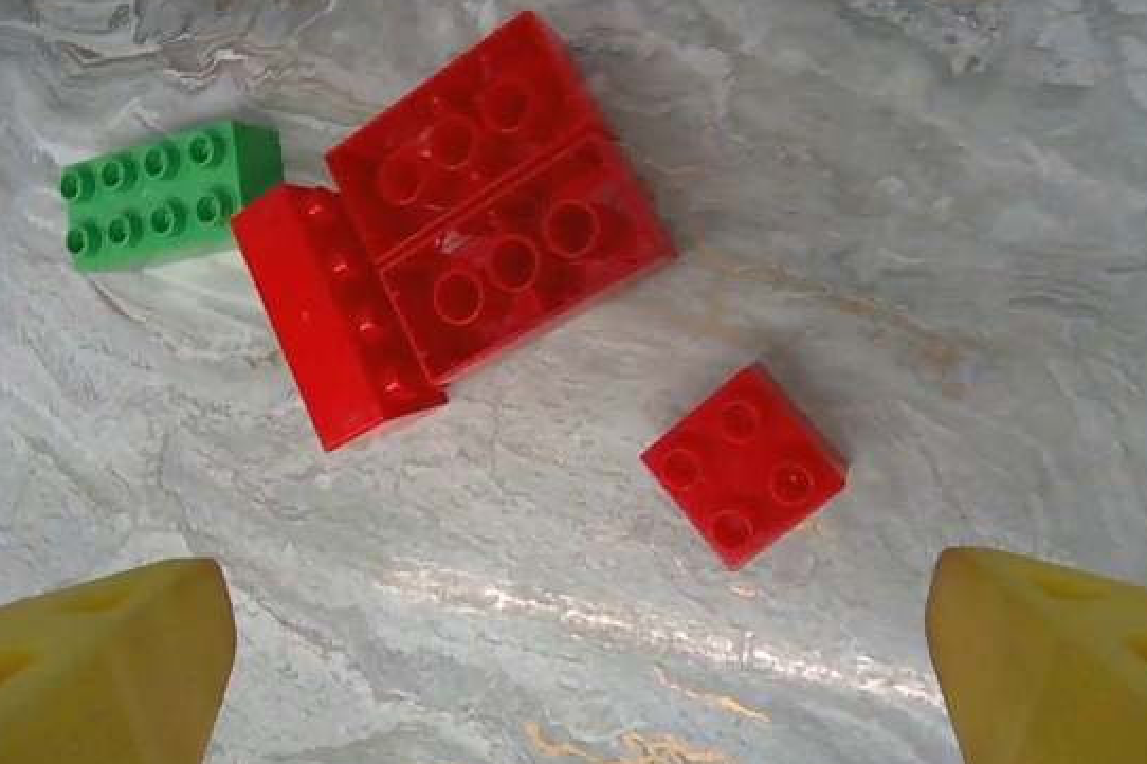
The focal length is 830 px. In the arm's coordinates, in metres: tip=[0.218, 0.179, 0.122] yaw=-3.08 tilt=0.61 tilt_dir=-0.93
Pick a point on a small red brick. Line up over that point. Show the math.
Small red brick: at (743, 464)
Where the gripper would land: (727, 470)
Gap right in the image ≈ 0.004 m
Gap up in the image ≈ 0.002 m
Image right, in the arm's axes = (cos(yaw), sin(yaw)) = (cos(-3.08), sin(-3.08)) = (-0.998, -0.062)
Image up, in the arm's axes = (-sin(yaw), cos(yaw)) = (0.062, -0.998)
Move = gap right × image right + gap up × image up = 0.004 × (-0.998, -0.062) + 0.002 × (0.062, -0.998) = (-0.004, -0.002) m
Target = tip + move = (0.218, 0.179) + (-0.004, -0.002) = (0.214, 0.177) m
Length of the move = √((-0.004)² + (-0.002)²) = 0.004 m
Lined up before moving (within 0.02 m)? 0.004 < 0.02, so yes
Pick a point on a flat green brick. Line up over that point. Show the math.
Flat green brick: at (168, 191)
Where the gripper would land: (727, 470)
Gap right in the image ≈ -0.151 m
Gap up in the image ≈ 0.071 m
Image right, in the arm's axes = (cos(yaw), sin(yaw)) = (cos(-3.08), sin(-3.08)) = (-0.998, -0.062)
Image up, in the arm's axes = (-sin(yaw), cos(yaw)) = (0.062, -0.998)
Move = gap right × image right + gap up × image up = -0.151 × (-0.998, -0.062) + 0.071 × (0.062, -0.998) = (0.155, -0.061) m
Target = tip + move = (0.218, 0.179) + (0.155, -0.061) = (0.373, 0.118) m
Length of the move = √(0.155² + (-0.061)²) = 0.167 m
Lined up before moving (within 0.02 m)? 0.167 ≥ 0.02, so no
